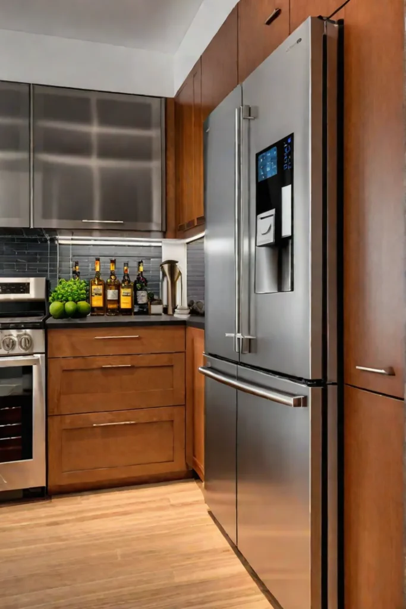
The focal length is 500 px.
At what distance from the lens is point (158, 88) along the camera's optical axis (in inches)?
130

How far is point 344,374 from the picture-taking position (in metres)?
1.41

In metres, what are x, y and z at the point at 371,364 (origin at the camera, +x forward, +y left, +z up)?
(1.29, -0.44, -0.16)

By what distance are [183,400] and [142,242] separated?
1216 mm

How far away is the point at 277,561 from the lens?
159 centimetres

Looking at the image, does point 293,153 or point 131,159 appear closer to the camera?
point 293,153

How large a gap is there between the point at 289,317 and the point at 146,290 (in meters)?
2.04

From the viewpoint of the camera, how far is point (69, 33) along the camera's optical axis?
308cm

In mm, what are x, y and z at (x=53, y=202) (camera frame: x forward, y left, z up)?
(2984, 897, 613)

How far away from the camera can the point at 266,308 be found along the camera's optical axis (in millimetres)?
1650

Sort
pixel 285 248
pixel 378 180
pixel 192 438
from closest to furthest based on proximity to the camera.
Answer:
pixel 378 180
pixel 285 248
pixel 192 438

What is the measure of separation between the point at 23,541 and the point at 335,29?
229 centimetres

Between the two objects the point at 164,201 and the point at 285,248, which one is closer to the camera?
the point at 285,248

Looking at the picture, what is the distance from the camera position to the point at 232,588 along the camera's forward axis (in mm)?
1794

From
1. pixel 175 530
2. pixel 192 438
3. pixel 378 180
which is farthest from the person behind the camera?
pixel 192 438

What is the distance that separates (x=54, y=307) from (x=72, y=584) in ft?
4.78

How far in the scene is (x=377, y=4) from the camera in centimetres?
126

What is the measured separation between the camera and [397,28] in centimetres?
119

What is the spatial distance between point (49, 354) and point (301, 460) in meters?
1.61

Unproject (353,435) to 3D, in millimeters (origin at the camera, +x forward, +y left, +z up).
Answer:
(1375, -417, -362)

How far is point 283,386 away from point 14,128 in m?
2.33

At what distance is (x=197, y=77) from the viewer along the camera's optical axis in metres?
2.80

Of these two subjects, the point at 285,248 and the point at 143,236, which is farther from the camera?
the point at 143,236
